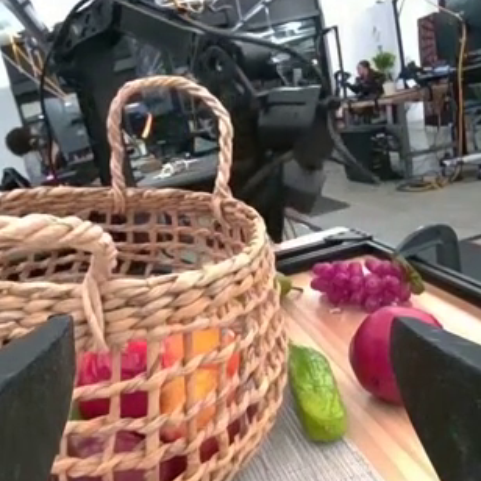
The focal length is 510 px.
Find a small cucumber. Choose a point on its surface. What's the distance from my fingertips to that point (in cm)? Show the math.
Where the fingertips would meet: pixel (244, 333), depth ≈ 10.9 cm
Small cucumber: pixel (317, 394), depth ≈ 40.2 cm
Ahead = object depth − fingertip depth = 40.2 − 10.9 = 29.3 cm
Right of the fingertips ≈ 8.7 cm
Down from the fingertips ≈ 9.9 cm
Total distance = √(ahead² + right² + down²) = √(29.3² + 8.7² + 9.9²) = 32.1 cm
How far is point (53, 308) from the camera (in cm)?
25.4
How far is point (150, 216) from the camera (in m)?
0.488
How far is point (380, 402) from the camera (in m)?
0.428
